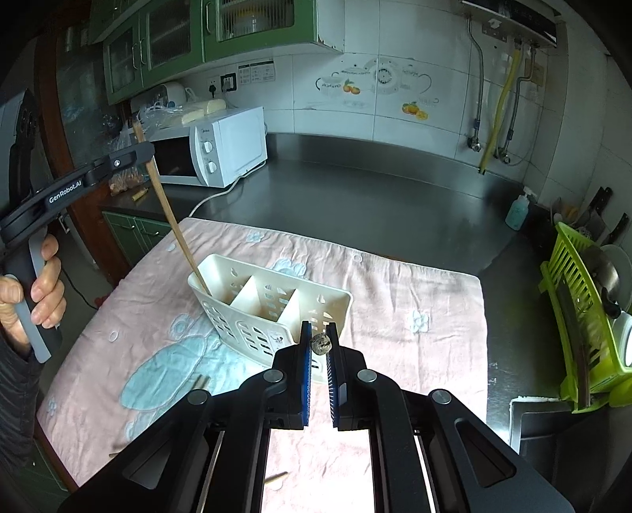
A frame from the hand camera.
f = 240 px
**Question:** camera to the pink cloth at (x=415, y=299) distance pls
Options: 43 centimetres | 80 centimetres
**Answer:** 43 centimetres

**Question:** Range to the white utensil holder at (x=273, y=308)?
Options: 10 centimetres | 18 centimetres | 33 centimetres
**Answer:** 33 centimetres

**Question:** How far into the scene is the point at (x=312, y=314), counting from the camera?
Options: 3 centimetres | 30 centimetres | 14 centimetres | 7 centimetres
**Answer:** 30 centimetres

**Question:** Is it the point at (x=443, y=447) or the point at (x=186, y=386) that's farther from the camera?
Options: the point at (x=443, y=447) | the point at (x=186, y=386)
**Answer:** the point at (x=186, y=386)

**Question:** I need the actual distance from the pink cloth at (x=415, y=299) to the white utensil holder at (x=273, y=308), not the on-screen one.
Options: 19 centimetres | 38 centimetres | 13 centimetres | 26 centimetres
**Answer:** 26 centimetres

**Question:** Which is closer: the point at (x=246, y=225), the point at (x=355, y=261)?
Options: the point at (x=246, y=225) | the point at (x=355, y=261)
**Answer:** the point at (x=355, y=261)

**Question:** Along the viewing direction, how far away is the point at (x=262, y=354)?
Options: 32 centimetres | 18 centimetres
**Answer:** 32 centimetres

